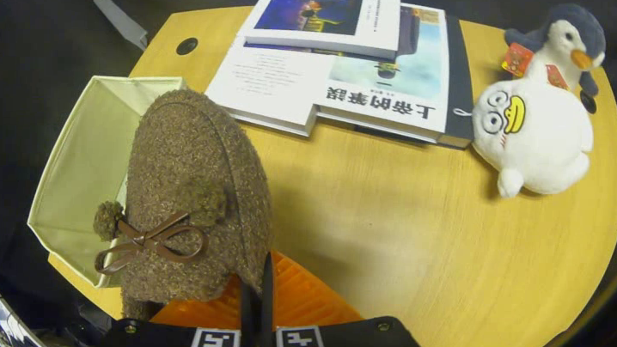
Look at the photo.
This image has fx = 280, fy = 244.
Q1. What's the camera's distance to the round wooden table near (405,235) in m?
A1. 0.344 meters

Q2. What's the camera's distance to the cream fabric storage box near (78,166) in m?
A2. 0.317 meters

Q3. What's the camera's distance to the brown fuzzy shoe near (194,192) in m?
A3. 0.110 meters

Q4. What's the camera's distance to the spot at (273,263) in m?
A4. 0.126 meters

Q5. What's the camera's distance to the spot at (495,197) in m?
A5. 0.336 meters

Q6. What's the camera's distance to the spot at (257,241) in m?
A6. 0.119 meters

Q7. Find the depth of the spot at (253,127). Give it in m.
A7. 0.420 meters

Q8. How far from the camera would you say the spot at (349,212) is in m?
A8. 0.363 meters

